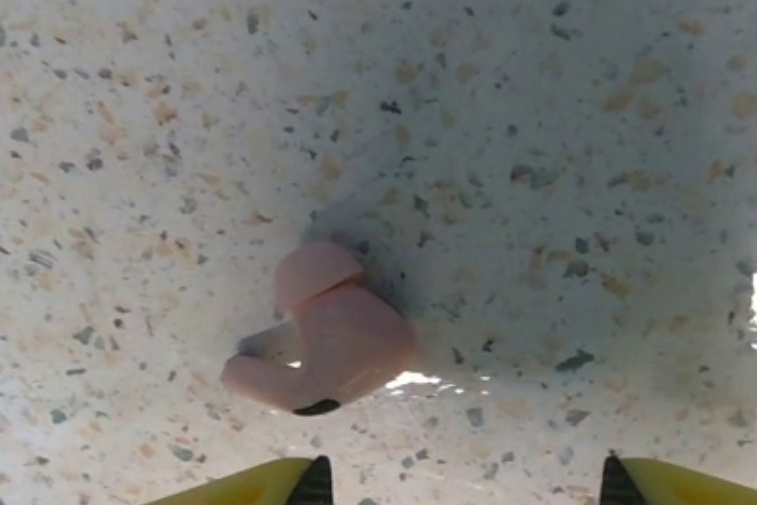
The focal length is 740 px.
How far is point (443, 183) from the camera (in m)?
0.103
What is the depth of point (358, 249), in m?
0.108
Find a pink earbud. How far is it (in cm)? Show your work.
Position in the image: (321, 340)
Endpoints: (293, 412), (362, 284)
Size in the image = √((362 - 293)² + (412 - 284)²) = 145 px
Real size ≈ 2.1 cm
Distance = focal length · real size / size in the image = 740 · 2.1 / 145 = 10.7 cm
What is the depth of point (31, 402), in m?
0.126
